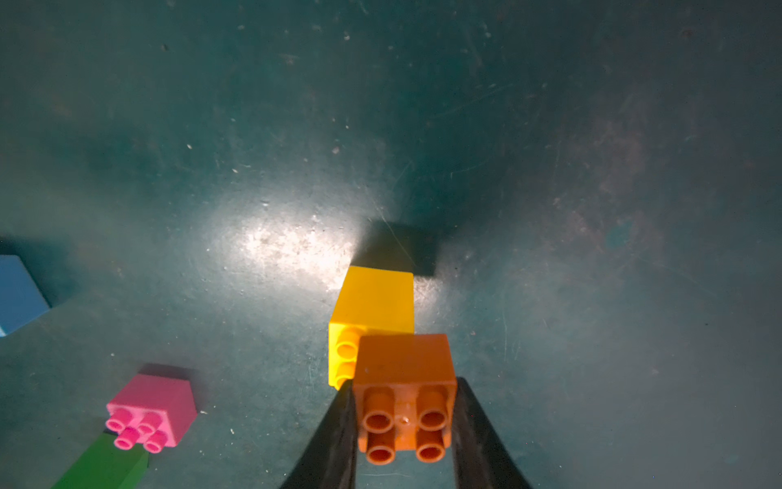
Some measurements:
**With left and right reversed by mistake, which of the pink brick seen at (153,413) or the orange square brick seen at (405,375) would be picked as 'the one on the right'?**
the pink brick

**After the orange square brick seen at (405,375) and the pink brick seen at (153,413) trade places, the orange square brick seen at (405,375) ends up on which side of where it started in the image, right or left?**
left

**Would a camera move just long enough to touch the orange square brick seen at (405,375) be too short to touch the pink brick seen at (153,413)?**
yes

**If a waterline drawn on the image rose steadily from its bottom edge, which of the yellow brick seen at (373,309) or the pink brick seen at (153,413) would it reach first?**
the pink brick

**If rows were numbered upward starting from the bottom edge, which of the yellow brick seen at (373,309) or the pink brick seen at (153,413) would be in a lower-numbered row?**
the pink brick

